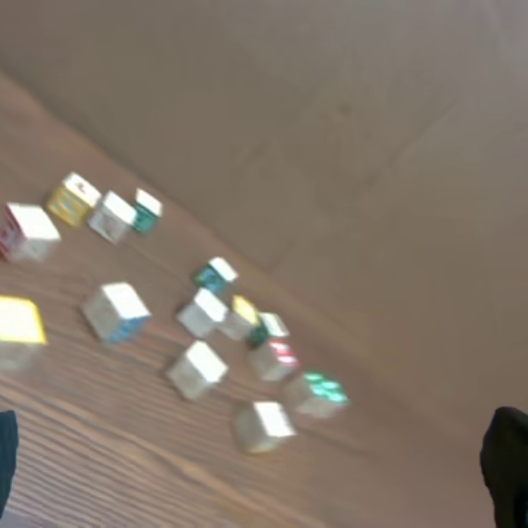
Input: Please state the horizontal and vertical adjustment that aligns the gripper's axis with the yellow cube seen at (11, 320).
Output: 12.2 cm left, 7.2 cm down.
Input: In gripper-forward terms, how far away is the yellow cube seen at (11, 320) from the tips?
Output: 15.2 cm.
